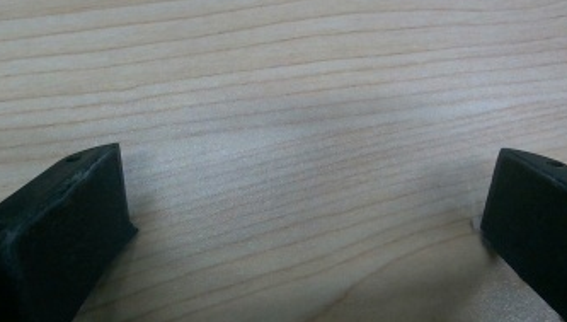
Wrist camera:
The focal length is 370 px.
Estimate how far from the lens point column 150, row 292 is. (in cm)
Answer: Approximately 9.7 cm.
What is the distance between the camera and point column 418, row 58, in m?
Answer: Estimated at 0.125 m.
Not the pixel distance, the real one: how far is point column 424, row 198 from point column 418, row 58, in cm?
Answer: Straight line: 4.9 cm.
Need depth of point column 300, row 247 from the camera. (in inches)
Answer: Approximately 4.0 in.
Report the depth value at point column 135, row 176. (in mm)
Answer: Around 107 mm.
